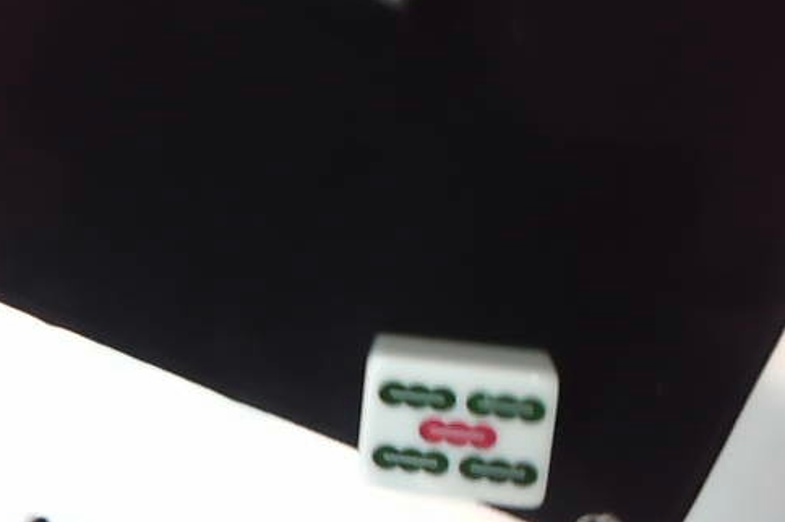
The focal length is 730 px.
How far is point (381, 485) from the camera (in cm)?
17.6
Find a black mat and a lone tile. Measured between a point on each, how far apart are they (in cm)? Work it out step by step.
Black mat: at (177, 107), depth: about 18.8 cm
Lone tile: at (459, 422), depth: about 17.0 cm
Difference in the image plane: about 10.3 cm
Depth difference = 18.8 - 17.0 = 1.8 cm
Straight-line distance = sqrt(difference in the image plane^2 + depth difference^2) = sqrt(10.3^2 + 1.8^2) = 10.5 cm
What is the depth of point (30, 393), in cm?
20.7
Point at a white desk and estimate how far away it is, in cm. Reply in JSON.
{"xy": [94, 464], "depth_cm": 20.8}
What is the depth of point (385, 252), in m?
0.19
